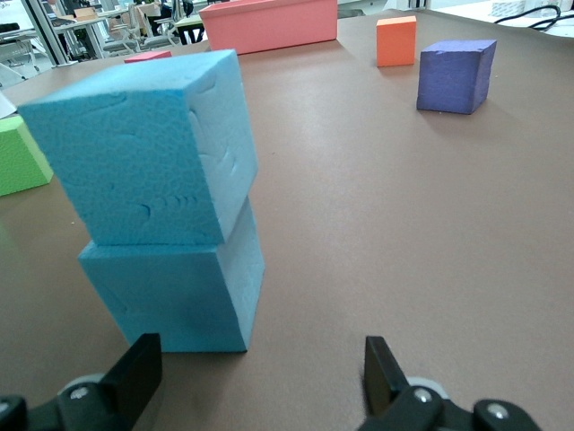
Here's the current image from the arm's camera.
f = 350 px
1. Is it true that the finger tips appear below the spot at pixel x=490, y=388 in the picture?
no
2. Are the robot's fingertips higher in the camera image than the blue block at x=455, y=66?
no
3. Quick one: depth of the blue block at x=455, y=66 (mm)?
346
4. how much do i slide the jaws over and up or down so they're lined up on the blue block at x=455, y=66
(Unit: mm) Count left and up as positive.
[-180, +188]
